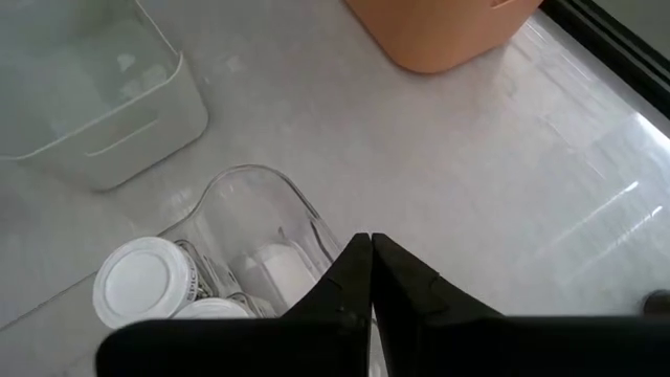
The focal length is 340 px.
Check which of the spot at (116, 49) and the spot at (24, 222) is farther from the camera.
The spot at (116, 49).
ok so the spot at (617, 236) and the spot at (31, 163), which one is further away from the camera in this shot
The spot at (617, 236).
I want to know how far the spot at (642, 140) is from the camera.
319 mm.
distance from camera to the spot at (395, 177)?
312 mm.
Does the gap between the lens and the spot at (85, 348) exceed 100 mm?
Yes.
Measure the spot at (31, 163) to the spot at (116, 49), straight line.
179 mm.
